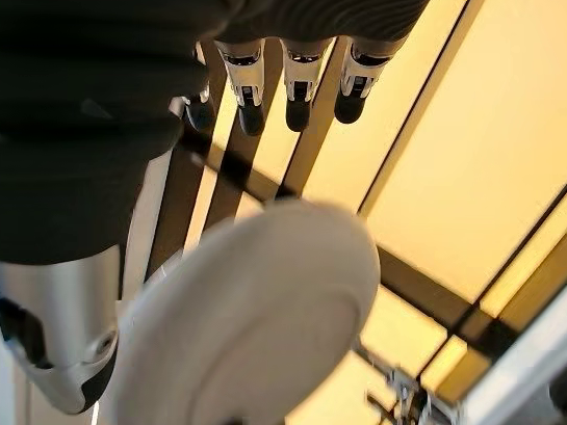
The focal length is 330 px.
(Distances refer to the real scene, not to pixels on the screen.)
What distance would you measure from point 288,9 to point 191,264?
12.7cm

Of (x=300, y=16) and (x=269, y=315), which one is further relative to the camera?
(x=269, y=315)

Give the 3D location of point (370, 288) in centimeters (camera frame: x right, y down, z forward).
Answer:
(6.0, 5.3, 23.5)

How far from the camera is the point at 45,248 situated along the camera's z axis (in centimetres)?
6.1

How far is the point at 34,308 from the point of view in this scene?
2.67 inches

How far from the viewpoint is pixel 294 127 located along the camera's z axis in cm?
19.8

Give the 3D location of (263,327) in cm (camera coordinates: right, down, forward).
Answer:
(-1.2, 6.9, 19.4)

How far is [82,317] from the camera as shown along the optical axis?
0.243 feet

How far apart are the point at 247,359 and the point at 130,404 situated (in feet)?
0.222

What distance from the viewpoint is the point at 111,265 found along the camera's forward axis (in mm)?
74

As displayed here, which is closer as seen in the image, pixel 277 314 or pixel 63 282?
pixel 63 282

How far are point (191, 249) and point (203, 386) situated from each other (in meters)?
0.081

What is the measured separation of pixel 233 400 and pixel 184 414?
0.110ft

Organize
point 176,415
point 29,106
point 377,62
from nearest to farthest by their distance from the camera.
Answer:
point 29,106, point 377,62, point 176,415

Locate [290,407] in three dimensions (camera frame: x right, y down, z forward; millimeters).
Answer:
(5, 150, 252)

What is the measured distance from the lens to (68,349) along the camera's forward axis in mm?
76

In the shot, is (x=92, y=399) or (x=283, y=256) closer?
(x=92, y=399)

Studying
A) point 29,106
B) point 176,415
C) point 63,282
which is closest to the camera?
point 29,106

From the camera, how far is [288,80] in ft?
0.535

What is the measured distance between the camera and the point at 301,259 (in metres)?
0.190

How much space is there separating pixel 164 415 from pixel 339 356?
0.132 m

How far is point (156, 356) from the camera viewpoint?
0.164 metres

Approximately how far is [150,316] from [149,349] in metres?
0.017
